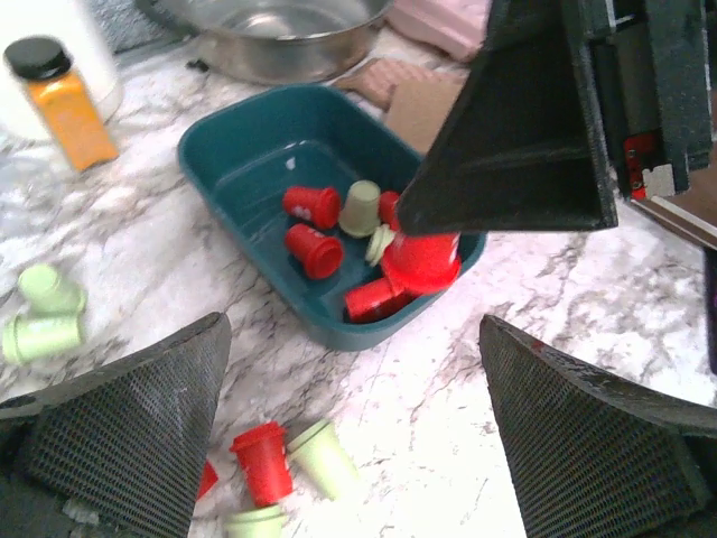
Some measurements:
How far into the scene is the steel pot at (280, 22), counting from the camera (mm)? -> approx. 576mm
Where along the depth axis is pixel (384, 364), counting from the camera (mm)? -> approx. 334mm
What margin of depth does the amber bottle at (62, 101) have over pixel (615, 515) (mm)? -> approx. 283mm
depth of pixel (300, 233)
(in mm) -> approx. 357mm
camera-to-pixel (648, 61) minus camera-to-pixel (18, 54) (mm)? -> approx. -220mm
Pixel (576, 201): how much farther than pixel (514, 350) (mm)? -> approx. 24mm
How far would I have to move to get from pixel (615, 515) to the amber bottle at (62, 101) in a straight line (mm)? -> approx. 440mm
